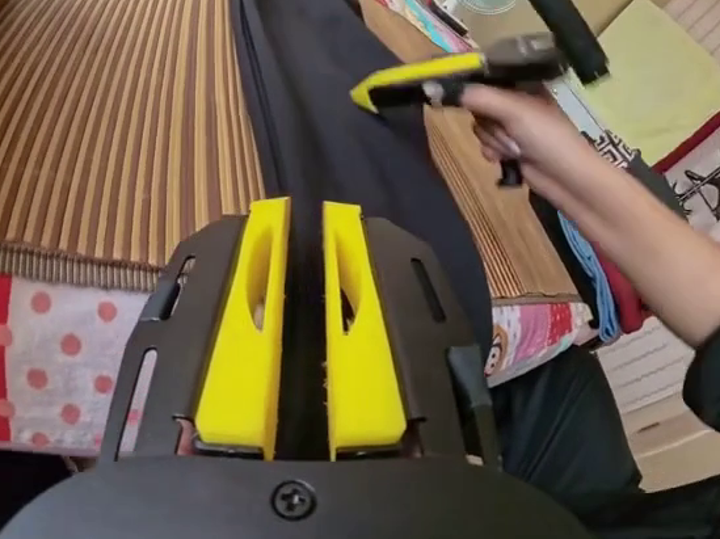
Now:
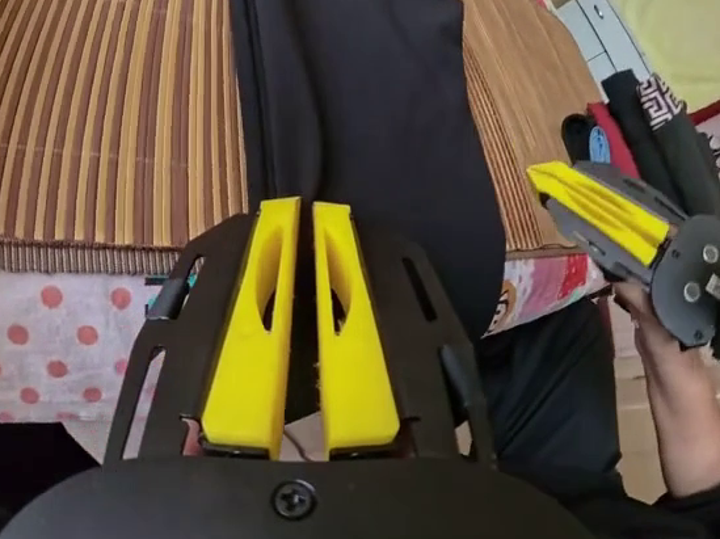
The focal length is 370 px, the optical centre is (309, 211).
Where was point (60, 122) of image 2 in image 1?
[116, 165]
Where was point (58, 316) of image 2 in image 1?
[111, 330]
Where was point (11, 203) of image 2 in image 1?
[73, 225]
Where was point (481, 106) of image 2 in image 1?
[454, 176]
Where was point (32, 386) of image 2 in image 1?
[75, 402]
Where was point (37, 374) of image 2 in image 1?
[83, 389]
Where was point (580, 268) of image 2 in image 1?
[564, 315]
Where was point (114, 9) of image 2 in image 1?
[154, 83]
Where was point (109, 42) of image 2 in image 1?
[152, 108]
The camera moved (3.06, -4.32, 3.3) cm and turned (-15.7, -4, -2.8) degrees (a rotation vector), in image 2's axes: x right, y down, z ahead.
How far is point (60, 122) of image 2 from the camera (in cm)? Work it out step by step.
In image 1: (116, 165)
Lens distortion: too large to triangulate
Estimated depth ≈ 16.8 cm
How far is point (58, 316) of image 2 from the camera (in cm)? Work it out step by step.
In image 1: (111, 330)
Lens distortion: too large to triangulate
Estimated depth ≈ 15.0 cm
